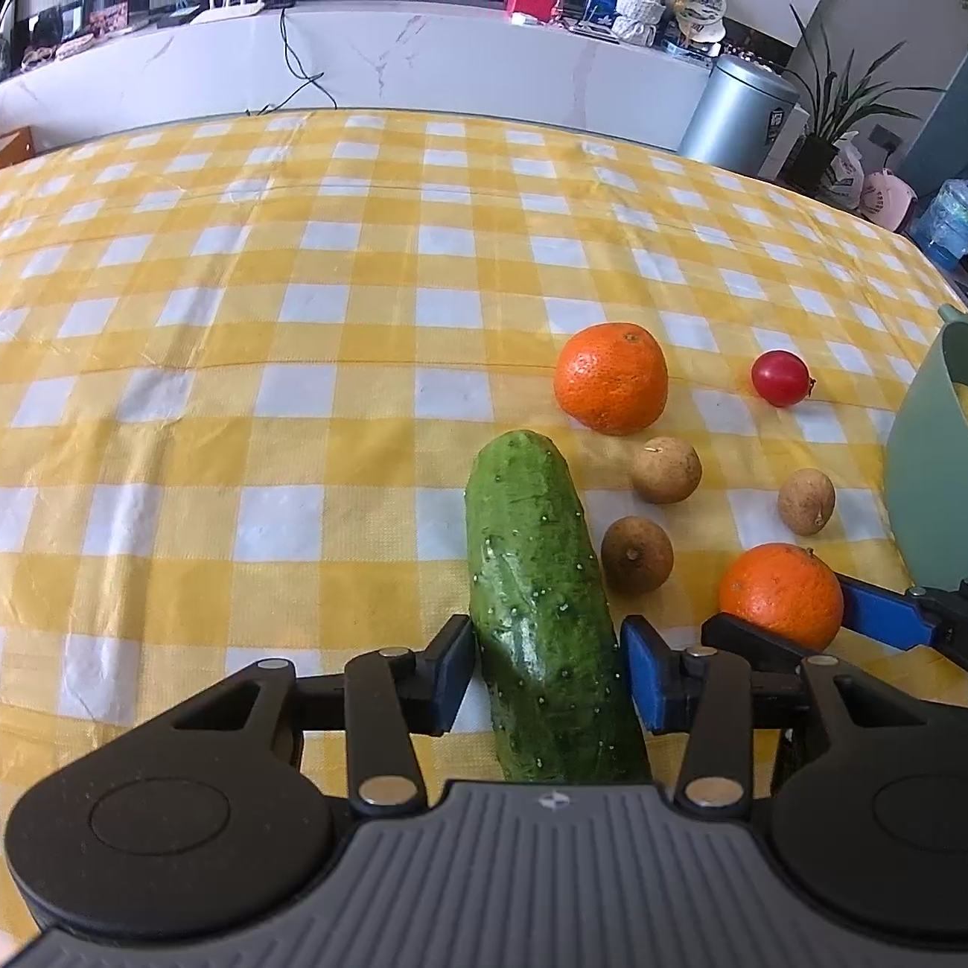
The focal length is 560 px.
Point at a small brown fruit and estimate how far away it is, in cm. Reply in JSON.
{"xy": [634, 549], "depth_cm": 17.8}
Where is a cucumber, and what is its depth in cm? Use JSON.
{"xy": [564, 721], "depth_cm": 12.4}
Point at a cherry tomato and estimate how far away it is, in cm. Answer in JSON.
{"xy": [783, 381], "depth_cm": 25.3}
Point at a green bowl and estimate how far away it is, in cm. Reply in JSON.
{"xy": [953, 512], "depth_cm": 18.3}
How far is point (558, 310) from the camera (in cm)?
26.0
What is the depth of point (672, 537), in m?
0.206
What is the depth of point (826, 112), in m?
1.416
